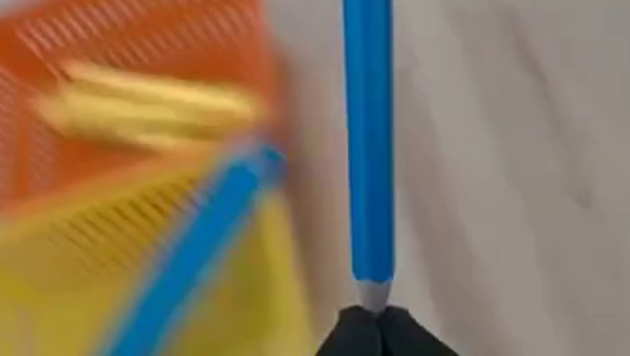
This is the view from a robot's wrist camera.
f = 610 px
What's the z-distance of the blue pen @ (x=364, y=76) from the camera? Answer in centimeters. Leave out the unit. 9.7
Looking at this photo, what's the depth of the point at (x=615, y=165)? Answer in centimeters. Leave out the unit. 25.2
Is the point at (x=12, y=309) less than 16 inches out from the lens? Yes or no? yes
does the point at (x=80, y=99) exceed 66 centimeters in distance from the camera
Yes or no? no
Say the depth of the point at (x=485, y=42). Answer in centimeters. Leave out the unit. 29.7
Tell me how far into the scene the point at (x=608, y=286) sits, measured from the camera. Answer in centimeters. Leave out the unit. 23.1
